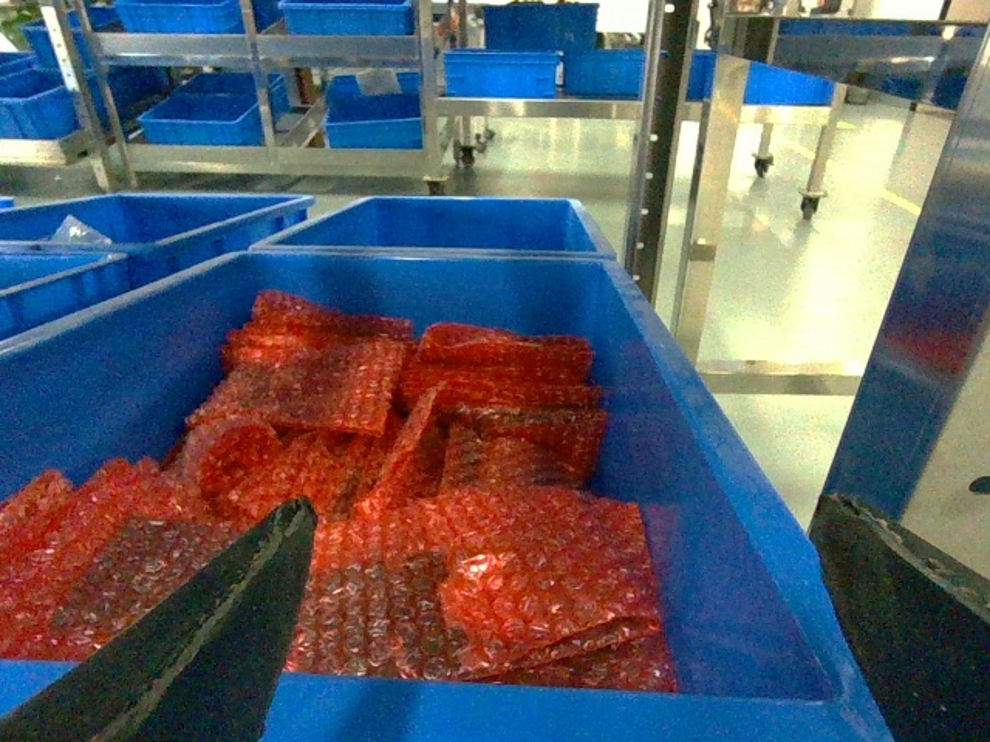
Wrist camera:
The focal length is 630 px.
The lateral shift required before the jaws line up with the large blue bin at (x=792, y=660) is 2.4 inches right.
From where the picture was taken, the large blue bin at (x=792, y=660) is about 5.9 inches away.
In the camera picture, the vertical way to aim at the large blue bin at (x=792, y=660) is down.
